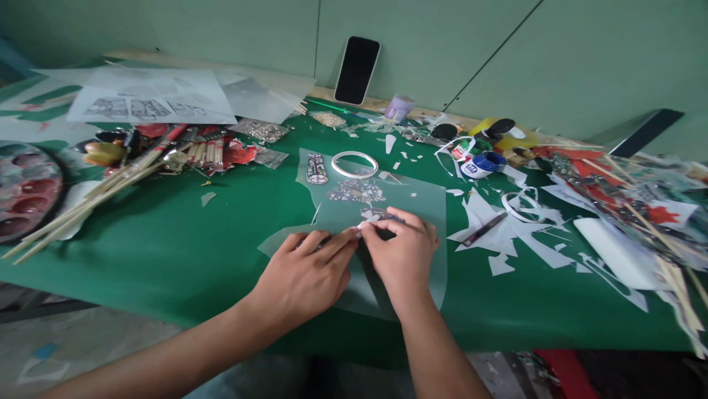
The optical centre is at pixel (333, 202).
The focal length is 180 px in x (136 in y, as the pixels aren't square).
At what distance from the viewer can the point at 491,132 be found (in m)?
0.41

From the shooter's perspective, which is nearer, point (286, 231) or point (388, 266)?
point (388, 266)

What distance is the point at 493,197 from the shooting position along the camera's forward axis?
1.175ft

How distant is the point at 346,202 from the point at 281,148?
18.4 cm

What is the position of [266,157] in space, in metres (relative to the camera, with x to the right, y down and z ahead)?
(-0.114, -0.103, 0.307)

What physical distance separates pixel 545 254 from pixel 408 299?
0.30 metres

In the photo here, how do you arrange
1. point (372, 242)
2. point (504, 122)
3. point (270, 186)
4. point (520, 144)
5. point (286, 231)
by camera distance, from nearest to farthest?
point (372, 242), point (286, 231), point (270, 186), point (504, 122), point (520, 144)

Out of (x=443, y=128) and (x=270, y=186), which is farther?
(x=443, y=128)

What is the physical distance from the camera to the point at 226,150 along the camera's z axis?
0.999 feet

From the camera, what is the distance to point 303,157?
1.087ft

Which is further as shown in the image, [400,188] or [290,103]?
[290,103]

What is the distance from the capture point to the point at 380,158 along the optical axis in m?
0.36

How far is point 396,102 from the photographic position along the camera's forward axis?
0.42 metres

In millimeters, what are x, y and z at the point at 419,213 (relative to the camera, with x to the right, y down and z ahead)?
(144, 23, 302)

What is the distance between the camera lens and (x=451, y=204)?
326mm

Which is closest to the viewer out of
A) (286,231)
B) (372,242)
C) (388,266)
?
(388,266)

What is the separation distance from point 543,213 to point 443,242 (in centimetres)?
25.8

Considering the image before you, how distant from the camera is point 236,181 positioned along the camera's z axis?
0.906 ft

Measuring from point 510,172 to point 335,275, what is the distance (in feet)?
1.55

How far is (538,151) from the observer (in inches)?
19.20

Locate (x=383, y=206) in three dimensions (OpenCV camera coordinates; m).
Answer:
(0.082, 0.007, 0.296)

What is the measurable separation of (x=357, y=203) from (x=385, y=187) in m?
0.07

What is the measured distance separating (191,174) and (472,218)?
470 millimetres
